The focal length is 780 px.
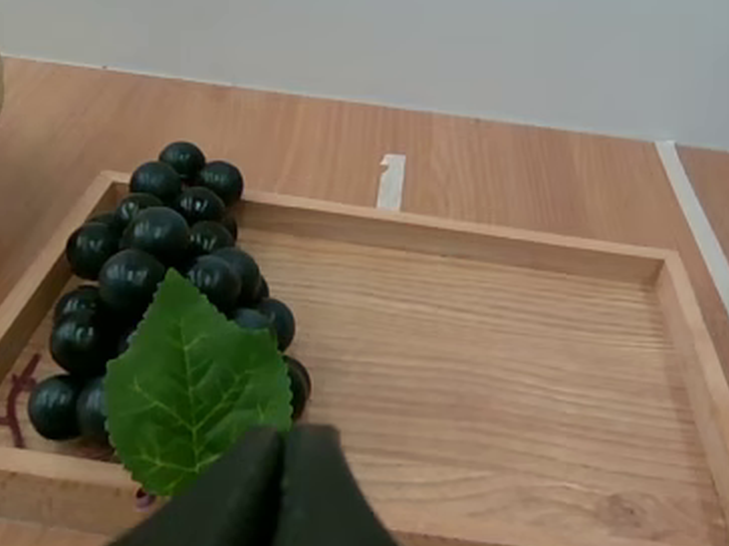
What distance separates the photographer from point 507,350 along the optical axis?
0.304 meters

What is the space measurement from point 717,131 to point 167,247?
362 mm

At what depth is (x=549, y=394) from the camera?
0.288 m

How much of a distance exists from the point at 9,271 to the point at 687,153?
37.9 centimetres

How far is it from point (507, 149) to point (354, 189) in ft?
0.340

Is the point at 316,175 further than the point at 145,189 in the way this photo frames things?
Yes

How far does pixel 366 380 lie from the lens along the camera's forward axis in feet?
0.931

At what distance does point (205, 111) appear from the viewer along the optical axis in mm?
451

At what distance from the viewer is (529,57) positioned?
0.450 m

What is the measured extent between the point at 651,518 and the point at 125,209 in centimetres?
21.0

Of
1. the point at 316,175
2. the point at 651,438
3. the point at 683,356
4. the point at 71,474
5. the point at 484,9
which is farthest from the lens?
the point at 484,9

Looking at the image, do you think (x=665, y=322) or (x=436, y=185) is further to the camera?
(x=436, y=185)

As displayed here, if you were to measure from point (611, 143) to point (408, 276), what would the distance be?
203mm

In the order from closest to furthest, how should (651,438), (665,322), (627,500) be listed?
(627,500) < (651,438) < (665,322)

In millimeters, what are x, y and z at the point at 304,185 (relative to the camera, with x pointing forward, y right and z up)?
(399, -31, 45)

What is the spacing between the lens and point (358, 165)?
0.418m

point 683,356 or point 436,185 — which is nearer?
point 683,356

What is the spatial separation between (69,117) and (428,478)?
29.7 cm

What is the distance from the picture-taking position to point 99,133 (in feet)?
1.378

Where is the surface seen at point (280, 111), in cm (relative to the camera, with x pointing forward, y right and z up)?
(46.0, -5.0, 9.6)

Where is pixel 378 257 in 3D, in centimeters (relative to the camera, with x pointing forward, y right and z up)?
(34.1, 0.6, 0.7)

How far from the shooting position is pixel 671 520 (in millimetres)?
250

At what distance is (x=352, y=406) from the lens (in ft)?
0.898
